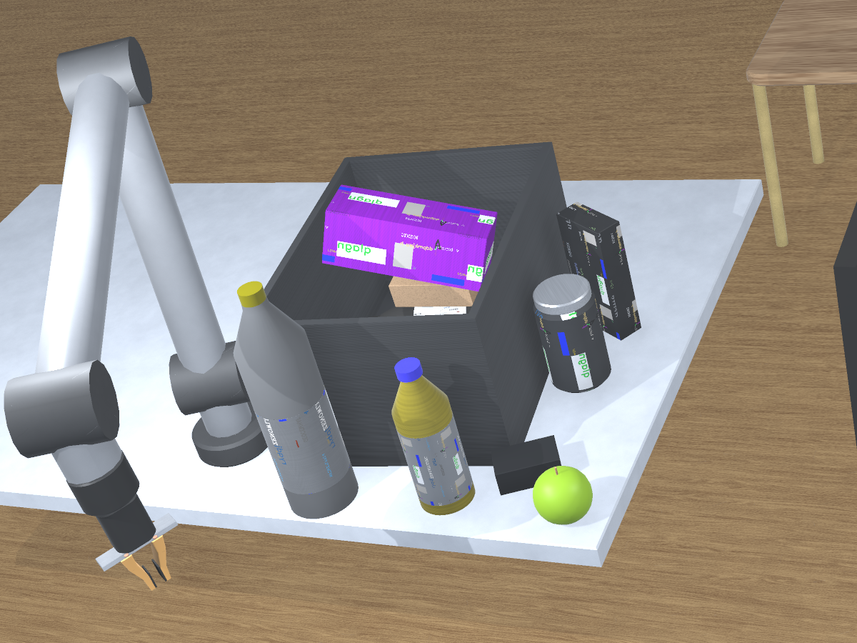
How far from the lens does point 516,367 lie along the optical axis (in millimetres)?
2018

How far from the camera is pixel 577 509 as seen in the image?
73.17 inches

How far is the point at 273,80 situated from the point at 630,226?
3.233m

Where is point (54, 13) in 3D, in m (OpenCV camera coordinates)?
(-1.469, -1.208, 6.501)

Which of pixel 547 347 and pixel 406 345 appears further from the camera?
pixel 547 347

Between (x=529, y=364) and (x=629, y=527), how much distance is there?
1256mm

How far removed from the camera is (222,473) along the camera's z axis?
2.135m

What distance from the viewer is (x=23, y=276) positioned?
2.721m

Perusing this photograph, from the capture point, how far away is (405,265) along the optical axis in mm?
2054

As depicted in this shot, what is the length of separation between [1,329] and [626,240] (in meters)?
0.987

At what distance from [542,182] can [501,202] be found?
124 mm

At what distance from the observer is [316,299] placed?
2171mm

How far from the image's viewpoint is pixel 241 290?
188.0 centimetres

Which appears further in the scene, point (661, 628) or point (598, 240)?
point (661, 628)

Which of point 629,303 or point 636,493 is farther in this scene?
point 636,493

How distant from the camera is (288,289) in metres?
2.095

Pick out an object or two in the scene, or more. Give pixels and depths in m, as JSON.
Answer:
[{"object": "jar", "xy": [571, 333], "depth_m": 2.033}, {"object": "box", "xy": [600, 266], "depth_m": 2.106}]

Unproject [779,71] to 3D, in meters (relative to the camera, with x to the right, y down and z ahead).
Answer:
(0.776, -0.554, 3.659)
